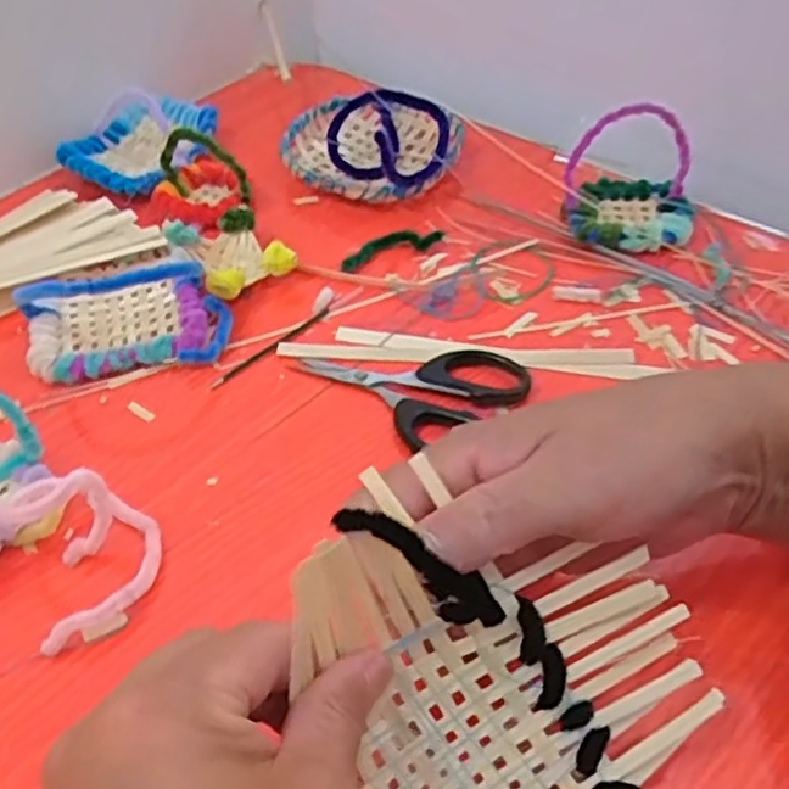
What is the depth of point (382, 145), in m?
0.475
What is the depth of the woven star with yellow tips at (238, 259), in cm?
44.3
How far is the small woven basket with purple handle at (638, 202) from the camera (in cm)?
43.3
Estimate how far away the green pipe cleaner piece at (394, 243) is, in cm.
45.5
